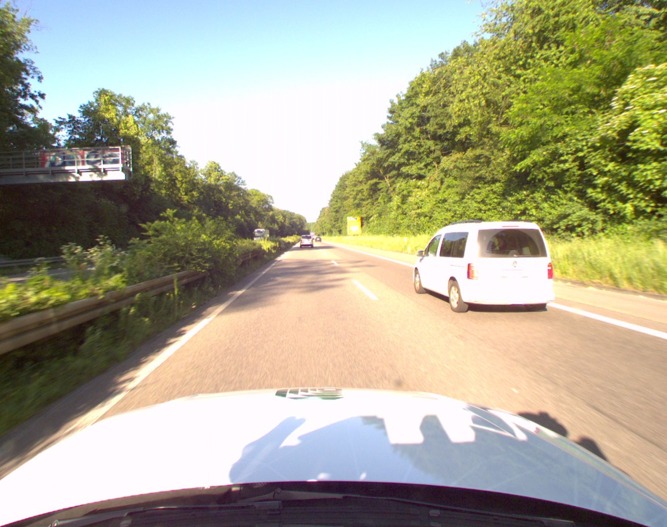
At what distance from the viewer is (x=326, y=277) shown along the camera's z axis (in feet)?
49.5

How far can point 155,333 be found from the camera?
6.31 meters

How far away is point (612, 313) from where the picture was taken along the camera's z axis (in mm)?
8186

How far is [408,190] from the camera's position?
4736 cm

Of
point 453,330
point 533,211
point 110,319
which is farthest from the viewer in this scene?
point 533,211

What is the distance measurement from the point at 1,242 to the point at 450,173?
3557 centimetres

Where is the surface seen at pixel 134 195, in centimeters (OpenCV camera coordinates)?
(-2194, -737, 4272)

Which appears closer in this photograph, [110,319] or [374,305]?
[110,319]

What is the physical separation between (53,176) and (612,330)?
26166 mm

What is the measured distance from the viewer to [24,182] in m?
21.9

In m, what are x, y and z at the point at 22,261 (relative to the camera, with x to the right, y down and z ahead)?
(-18.38, -0.11, 22.68)

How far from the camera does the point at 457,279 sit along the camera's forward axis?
8.22 meters

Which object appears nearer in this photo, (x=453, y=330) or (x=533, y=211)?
(x=453, y=330)

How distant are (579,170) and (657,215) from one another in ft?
14.0

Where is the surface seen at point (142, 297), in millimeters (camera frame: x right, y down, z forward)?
(-3304, 573, 6827)

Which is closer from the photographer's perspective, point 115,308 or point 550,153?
point 115,308

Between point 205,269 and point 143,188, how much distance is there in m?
40.5

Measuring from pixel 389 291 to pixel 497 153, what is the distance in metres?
18.6

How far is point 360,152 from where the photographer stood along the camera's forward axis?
7198 centimetres

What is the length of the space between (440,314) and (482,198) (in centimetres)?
2155

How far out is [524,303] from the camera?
6.82 m

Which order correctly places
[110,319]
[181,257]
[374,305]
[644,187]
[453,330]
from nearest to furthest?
[110,319] → [453,330] → [374,305] → [181,257] → [644,187]

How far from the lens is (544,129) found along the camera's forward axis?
1954cm
